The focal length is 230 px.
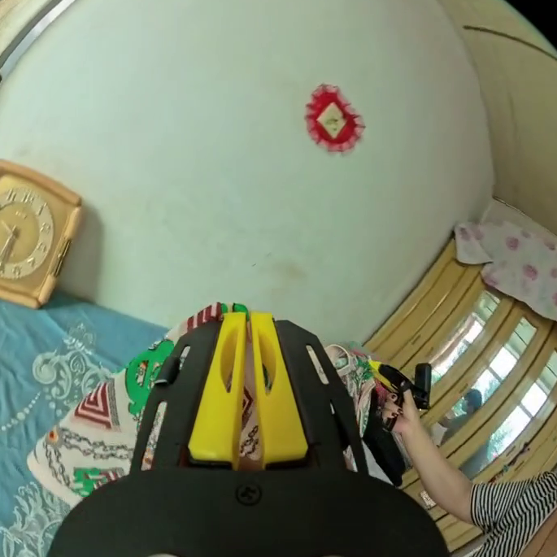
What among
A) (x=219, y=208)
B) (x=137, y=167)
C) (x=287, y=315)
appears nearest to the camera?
(x=137, y=167)

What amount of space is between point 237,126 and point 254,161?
157 mm

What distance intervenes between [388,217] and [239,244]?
966 millimetres

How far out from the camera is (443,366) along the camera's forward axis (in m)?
1.56

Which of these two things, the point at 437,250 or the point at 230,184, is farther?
the point at 437,250

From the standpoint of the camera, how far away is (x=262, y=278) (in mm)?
1168

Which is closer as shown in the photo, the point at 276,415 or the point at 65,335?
the point at 276,415

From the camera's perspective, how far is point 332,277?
1.42 m

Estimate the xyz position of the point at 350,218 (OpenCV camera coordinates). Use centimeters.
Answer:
(40.4, -34.1, 125.0)

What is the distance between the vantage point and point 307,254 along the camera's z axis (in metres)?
1.24

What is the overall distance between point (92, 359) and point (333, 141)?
1.32m

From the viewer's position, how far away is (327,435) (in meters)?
0.06

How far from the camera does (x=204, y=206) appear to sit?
34.48 inches

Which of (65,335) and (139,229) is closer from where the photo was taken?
(65,335)

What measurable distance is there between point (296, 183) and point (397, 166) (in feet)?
2.28

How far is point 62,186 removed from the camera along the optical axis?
1.714 feet

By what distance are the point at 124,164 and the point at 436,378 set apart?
2.41m

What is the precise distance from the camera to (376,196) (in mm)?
1252

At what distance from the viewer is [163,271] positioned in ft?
2.94

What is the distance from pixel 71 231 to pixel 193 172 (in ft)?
1.59

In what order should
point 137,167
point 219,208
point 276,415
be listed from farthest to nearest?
point 219,208 > point 137,167 > point 276,415

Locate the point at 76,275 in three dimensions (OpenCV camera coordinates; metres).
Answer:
(-0.809, -0.053, 0.699)

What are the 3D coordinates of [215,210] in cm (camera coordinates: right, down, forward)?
(-24.8, -28.6, 90.5)
